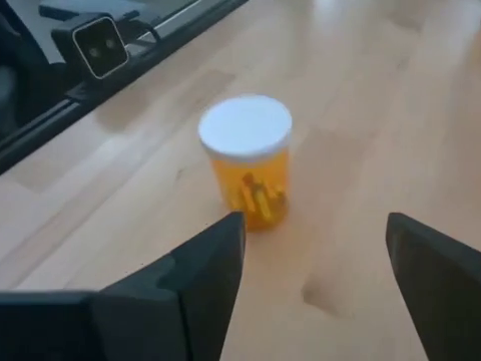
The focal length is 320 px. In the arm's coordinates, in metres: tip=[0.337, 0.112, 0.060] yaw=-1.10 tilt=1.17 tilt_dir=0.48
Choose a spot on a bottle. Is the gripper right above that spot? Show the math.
Bottle: at (246, 158)
Going straight down, the gripper lands at: (311, 310)
Gap right in the picture ≈ -0.028 m
Gap up in the picture ≈ 0.044 m
Picture right, in the arm's axes = (cos(yaw), sin(yaw)) = (cos(-1.10), sin(-1.10)) = (0.454, -0.891)
Picture up, in the arm's axes = (-sin(yaw), cos(yaw)) = (0.891, 0.454)
Move = gap right × picture right + gap up × picture up = -0.028 × (0.454, -0.891) + 0.044 × (0.891, 0.454) = (0.026, 0.045) m
Goal = tip + move = (0.337, 0.112) + (0.026, 0.045) = (0.363, 0.157) m
Length of the move = √(0.026² + 0.045²) = 0.052 m
Lined up (within 0.02 m)? 0.052 ≥ 0.02, so no
